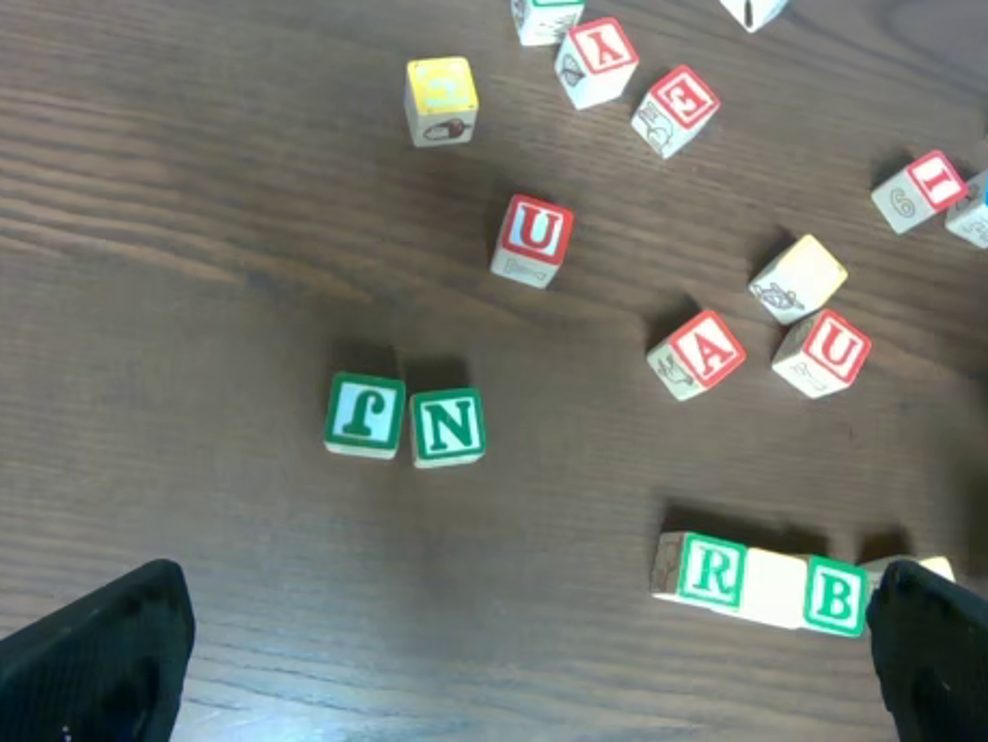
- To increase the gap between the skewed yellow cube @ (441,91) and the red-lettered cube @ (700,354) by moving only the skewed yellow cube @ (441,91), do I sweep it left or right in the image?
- left
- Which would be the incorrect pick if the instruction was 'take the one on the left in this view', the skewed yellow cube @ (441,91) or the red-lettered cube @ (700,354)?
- the red-lettered cube
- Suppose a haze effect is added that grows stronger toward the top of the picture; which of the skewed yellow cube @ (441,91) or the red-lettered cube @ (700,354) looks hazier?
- the skewed yellow cube
